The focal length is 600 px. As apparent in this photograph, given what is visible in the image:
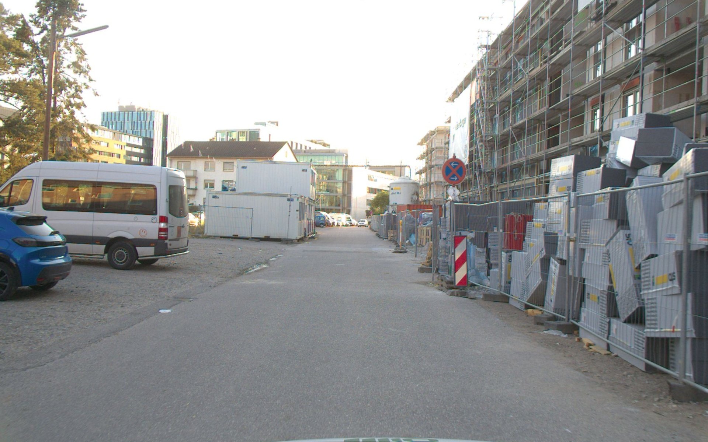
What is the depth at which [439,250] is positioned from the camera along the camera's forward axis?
694 inches

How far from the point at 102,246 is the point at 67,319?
7.17 metres

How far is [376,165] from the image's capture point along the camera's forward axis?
56.9m

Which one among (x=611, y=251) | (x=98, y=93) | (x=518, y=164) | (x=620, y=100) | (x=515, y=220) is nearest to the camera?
(x=611, y=251)

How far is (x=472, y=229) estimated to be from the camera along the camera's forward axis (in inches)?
644

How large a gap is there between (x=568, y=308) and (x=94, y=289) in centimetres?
892

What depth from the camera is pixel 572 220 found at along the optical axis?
910 centimetres

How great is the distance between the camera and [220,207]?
127ft

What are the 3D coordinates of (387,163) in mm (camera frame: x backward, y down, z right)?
(-57039, -4939, 2606)

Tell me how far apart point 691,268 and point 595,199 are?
3.77m

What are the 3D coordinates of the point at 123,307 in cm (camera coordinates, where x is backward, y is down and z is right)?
(-992, 144, -394)

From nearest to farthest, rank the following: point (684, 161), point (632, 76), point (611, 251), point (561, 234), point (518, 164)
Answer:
point (684, 161) → point (611, 251) → point (561, 234) → point (632, 76) → point (518, 164)

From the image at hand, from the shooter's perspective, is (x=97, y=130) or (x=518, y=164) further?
(x=97, y=130)

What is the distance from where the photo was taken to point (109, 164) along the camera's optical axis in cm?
1549

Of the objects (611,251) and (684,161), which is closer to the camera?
(684,161)

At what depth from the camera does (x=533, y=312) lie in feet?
34.1

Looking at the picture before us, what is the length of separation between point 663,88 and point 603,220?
1481cm

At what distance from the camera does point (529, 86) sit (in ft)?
107

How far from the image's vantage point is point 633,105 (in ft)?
71.1

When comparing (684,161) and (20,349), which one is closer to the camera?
(684,161)

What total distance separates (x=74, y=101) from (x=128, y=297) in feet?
151

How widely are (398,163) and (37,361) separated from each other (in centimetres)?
5172

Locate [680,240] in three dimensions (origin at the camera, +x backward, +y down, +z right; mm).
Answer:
(-5701, 211, 3071)
